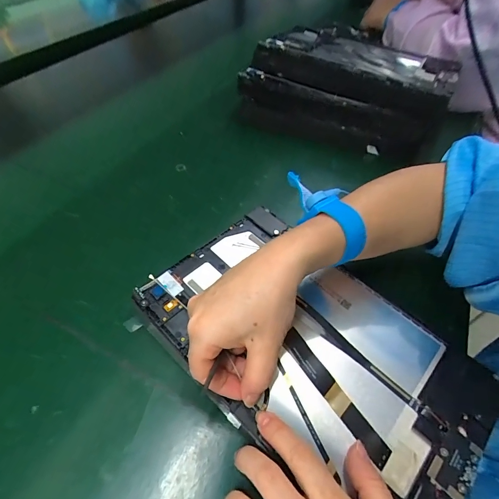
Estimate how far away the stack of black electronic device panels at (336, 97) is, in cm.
43.3
